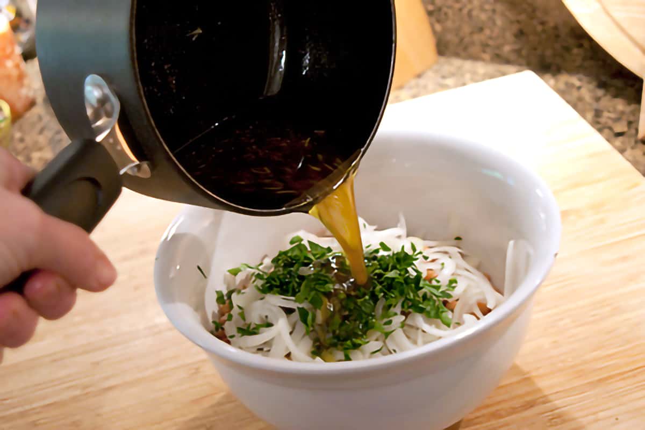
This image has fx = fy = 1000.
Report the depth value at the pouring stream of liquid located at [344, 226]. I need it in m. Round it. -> ~0.59m
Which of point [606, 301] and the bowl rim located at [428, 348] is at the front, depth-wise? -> the bowl rim located at [428, 348]
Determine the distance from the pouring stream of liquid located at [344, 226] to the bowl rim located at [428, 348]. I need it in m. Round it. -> ~0.13m
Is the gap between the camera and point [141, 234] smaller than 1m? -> yes
